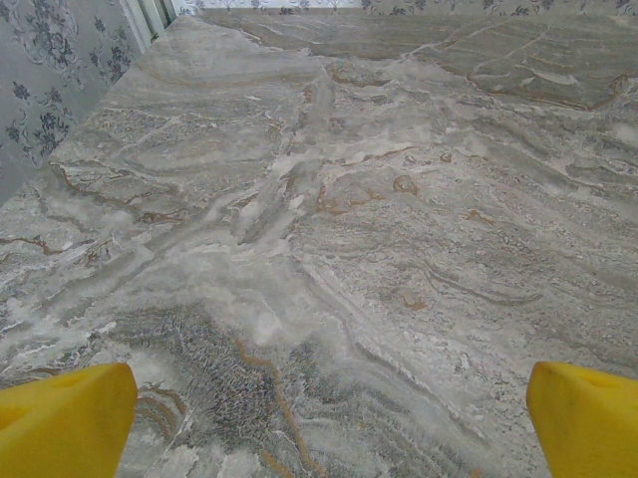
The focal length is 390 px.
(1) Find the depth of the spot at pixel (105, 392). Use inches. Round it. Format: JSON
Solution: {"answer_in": 3}
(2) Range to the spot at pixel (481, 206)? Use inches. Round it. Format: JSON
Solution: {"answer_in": 8}
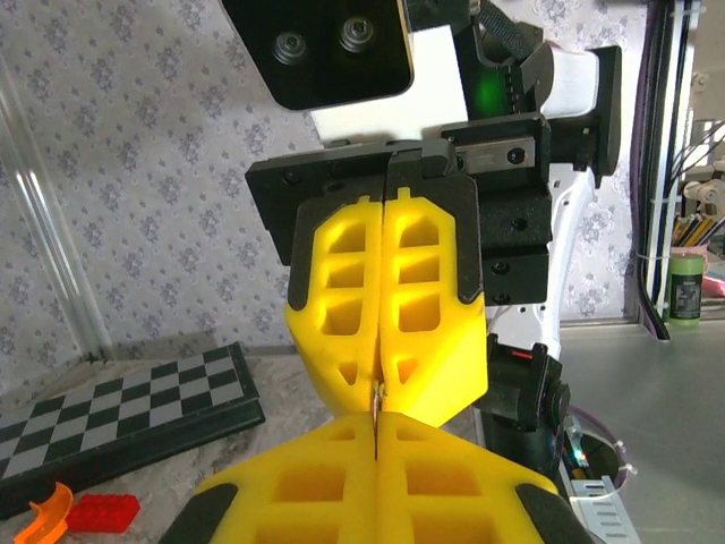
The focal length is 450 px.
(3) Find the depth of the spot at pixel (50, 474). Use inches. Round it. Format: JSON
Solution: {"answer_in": 20}
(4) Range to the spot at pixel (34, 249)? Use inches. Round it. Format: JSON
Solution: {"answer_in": 31}
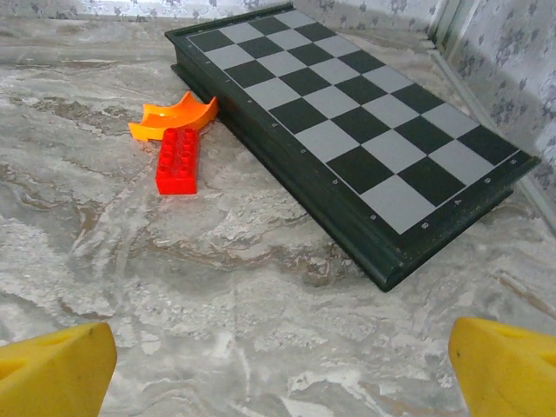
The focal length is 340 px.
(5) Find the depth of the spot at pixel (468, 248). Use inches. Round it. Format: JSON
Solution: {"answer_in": 11}
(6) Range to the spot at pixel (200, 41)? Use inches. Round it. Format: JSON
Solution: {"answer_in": 15}
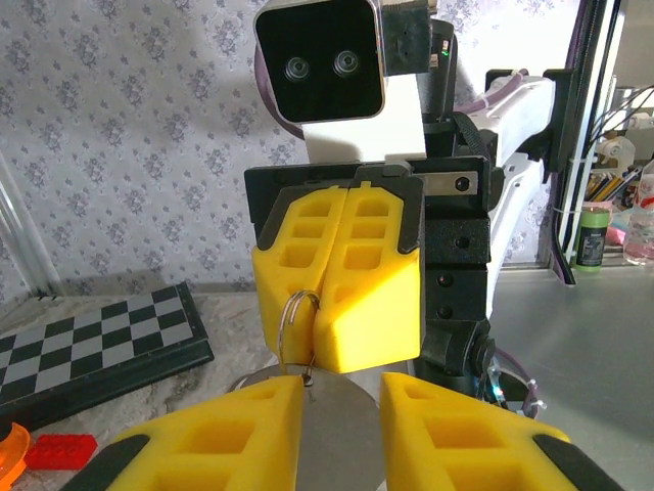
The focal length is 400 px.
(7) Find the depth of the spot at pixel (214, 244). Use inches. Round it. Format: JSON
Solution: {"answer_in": 31}
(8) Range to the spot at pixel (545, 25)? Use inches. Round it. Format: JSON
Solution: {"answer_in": 23}
